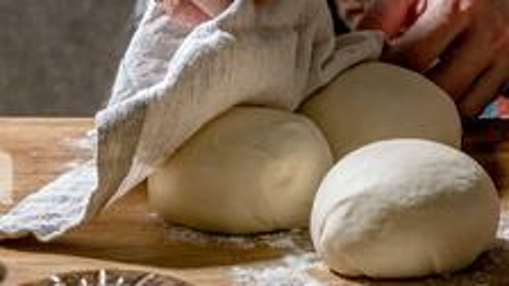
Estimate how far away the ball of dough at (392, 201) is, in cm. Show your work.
Endpoints: (311, 209), (499, 209)
Physical span ≈ 12.7 cm
Span in pixels = 499 - 311 = 188 px
Focal length ≈ 1700 px
Distance = focal length × physical span / span in pixels = 1700 × 12.7 / 188 = 114.8 cm
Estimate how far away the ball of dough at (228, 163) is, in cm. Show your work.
Endpoints: (150, 175), (324, 175)
Physical span ≈ 12.7 cm
Span in pixels = 324 - 150 = 174 px
Distance = focal length × physical span / span in pixels = 1700 × 12.7 / 174 = 124.1 cm
